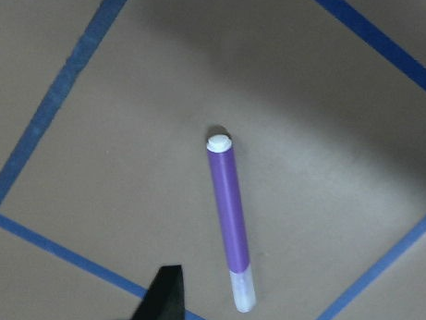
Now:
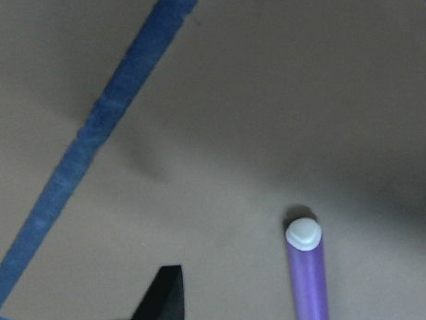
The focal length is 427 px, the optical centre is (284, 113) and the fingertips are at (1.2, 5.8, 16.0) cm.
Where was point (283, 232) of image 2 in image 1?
[205, 144]
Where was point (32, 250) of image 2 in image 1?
[28, 153]
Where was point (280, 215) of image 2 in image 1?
[202, 133]
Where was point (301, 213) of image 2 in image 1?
[216, 131]
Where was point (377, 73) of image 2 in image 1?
[262, 23]
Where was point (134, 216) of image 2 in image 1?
[102, 129]
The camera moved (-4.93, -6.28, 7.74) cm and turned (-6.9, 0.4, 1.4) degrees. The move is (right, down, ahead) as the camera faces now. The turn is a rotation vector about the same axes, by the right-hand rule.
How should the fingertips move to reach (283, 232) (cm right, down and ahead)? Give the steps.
Match in image 1: (205, 144)
Lens distortion: small
Without the rotation = (205, 144) rotated by (6.9, -0.4, -1.4) degrees = (202, 94)
Shift in y = 94 - 232 = -138 px
Pixels from centre = 94 - 113 = -19 px
Depth = (focal length * move down - pixels from centre * move ahead) / shift = (427 * (-6.28) - (-19) * 7.74) / (-138) = (-2681.56 - (-147.06)) / (-138) = -2534.5 / (-138) = 18.4 cm
Right of the camera = (x - centre x) * depth / focal length = (283 - 284) * 18.4 / 427 = 0.0 cm
Down from the camera = (y - centre y) * depth / focal length = (232 - 113) * 18.4 / 427 = 5.1 cm
From the fingertips = (right, down, depth) - fingertips = (0.0, 5.1, 18.4) - (1.2, 5.8, 16.0) = (-1.2, -0.7, 2.4) cm
Between the fingers? no
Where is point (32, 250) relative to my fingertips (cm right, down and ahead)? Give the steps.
Match in image 1: (28, 153)
Lens distortion: small
Without the rotation = (28, 153) rotated by (6.9, -0.4, -1.4) degrees = (26, 108)
Shift in y = 108 - 250 = -142 px
Pixels from centre = 108 - 113 = -5 px
Depth = (focal length * move down - pixels from centre * move ahead) / shift = (427 * (-6.28) - (-5) * 7.74) / (-142) = (-2681.56 - (-38.7)) / (-142) = -2642.86 / (-142) = 18.6 cm
Right of the camera = (x - centre x) * depth / focal length = (32 - 284) * 18.6 / 427 = -11.0 cm
Down from the camera = (y - centre y) * depth / focal length = (250 - 113) * 18.6 / 427 = 6.0 cm
From the fingertips = (right, down, depth) - fingertips = (-11.0, 6.0, 18.6) - (1.2, 5.8, 16.0) = (-12.2, 0.2, 2.6) cm
Between the fingers? no
